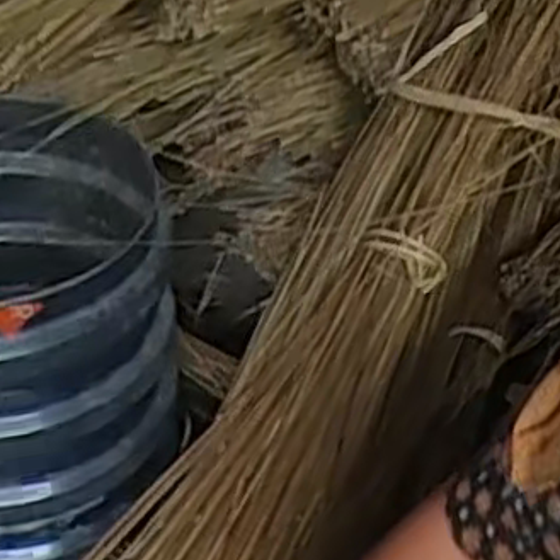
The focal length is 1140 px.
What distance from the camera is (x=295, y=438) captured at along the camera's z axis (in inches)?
31.32

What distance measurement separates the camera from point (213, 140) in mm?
987

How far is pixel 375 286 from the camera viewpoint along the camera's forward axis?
84.5 cm

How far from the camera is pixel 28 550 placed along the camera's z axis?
0.799 meters

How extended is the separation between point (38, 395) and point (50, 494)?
0.306 ft

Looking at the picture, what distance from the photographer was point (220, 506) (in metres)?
0.774

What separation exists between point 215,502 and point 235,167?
29.0 centimetres

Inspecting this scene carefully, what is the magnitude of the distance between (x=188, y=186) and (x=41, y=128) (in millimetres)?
122

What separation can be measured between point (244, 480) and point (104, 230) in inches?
10.04

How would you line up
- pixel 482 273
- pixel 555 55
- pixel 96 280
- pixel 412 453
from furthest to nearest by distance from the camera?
1. pixel 555 55
2. pixel 482 273
3. pixel 412 453
4. pixel 96 280

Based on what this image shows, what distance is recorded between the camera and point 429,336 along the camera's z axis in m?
0.840

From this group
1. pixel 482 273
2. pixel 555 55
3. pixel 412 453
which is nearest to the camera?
pixel 412 453

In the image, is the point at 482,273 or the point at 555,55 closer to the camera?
the point at 482,273

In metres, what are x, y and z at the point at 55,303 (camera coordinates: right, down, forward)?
(-0.135, 0.015, 0.688)

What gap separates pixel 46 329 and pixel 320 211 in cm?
27.6

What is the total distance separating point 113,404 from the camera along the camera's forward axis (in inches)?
30.39

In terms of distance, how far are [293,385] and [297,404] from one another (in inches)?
0.57

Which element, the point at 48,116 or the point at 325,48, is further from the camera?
the point at 325,48

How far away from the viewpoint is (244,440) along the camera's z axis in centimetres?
79.5

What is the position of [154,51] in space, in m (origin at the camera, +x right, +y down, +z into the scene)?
(-0.098, -0.177, 0.909)

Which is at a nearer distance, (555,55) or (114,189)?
(114,189)

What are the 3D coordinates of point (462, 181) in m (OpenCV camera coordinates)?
(0.142, -0.076, 0.894)

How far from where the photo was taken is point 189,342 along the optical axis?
0.911 metres
